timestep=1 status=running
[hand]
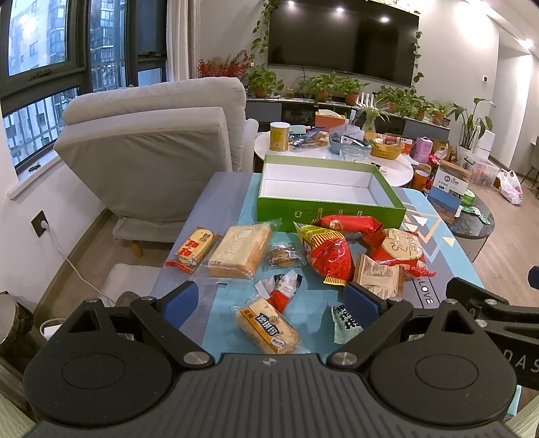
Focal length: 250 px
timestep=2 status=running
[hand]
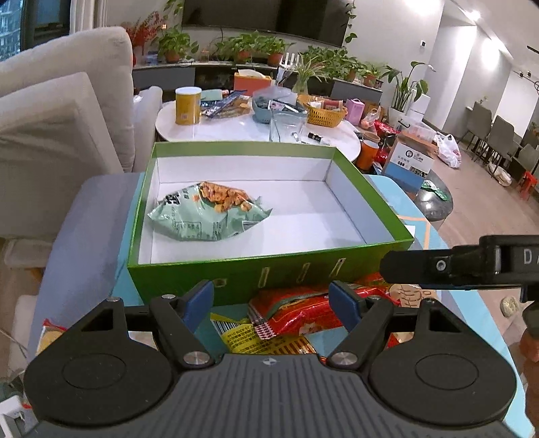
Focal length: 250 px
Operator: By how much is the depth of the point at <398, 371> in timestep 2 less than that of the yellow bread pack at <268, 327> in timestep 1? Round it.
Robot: 0.21 m
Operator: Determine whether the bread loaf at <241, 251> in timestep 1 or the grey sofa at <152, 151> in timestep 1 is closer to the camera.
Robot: the bread loaf
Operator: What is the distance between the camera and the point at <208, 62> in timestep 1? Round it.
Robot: approximately 2.12 m
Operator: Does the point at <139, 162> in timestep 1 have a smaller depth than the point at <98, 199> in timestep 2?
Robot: no
